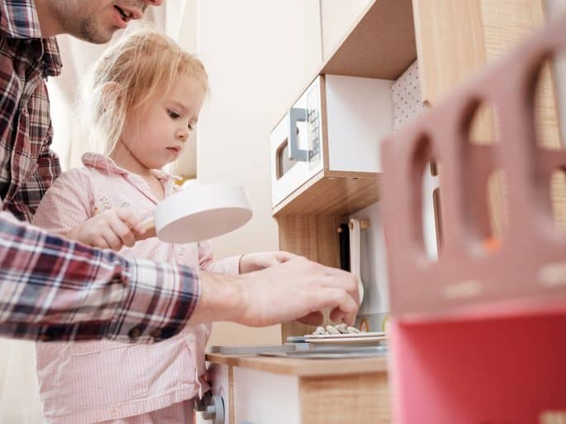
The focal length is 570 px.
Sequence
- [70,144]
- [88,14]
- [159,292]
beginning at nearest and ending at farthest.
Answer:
[159,292]
[88,14]
[70,144]

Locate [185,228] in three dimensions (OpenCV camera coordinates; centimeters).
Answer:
(-17, 3, 97)

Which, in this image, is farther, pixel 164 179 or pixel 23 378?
pixel 23 378

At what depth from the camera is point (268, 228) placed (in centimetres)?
172

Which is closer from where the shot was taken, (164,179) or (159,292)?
(159,292)

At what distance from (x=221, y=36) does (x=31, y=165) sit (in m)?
0.95

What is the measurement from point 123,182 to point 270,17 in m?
0.93

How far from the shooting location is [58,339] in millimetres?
627

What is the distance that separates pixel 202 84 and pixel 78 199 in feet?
1.33

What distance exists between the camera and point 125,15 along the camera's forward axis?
110 centimetres

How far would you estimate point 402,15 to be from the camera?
1.13 metres

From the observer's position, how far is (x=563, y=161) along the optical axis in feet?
1.41

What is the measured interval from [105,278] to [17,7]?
537 mm

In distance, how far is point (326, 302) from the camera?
70 cm

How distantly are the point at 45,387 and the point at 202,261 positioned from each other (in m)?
0.46

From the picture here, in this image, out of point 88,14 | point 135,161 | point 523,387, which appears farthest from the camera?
point 135,161

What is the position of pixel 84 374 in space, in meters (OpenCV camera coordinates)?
(-0.36, 0.30, 1.04)

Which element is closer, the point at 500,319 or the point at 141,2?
the point at 500,319

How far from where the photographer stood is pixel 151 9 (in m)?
2.89

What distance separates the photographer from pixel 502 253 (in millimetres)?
306

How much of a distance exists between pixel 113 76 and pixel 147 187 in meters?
0.29

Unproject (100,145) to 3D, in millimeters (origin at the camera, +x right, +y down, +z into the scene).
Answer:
(-426, -156, 1337)

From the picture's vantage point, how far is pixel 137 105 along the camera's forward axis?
130cm
